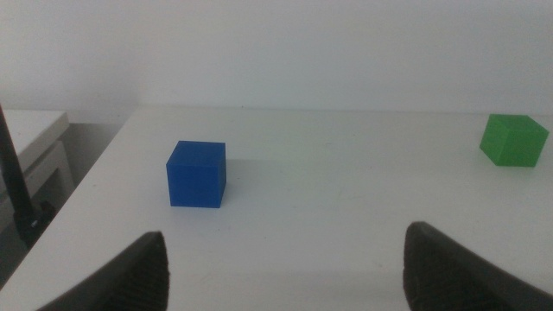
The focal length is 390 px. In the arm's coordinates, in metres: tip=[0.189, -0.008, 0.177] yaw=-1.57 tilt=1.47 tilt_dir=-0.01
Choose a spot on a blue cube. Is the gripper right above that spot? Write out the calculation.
Blue cube: pixel (196, 174)
Spot straight below the gripper: below the image
Error right in the image ≈ -0.079 m
Error up in the image ≈ 0.245 m
Image right, in the arm's axes = (cos(yaw), sin(yaw)) = (cos(-1.57), sin(-1.57)) = (0.001, -1.000)
Image up, in the arm's axes = (-sin(yaw), cos(yaw)) = (1.000, 0.001)
Move = error right * image right + error up * image up = -0.079 * (0.001, -1.000) + 0.245 * (1.000, 0.001) = (0.245, 0.079) m
Target = tip + move = (0.189, -0.008) + (0.245, 0.079) = (0.434, 0.071) m
Length of the move = sqrt(0.245^2 + 0.079^2) = 0.257 m
Lined up (within 0.02 m)? 0.257 >= 0.02, so no
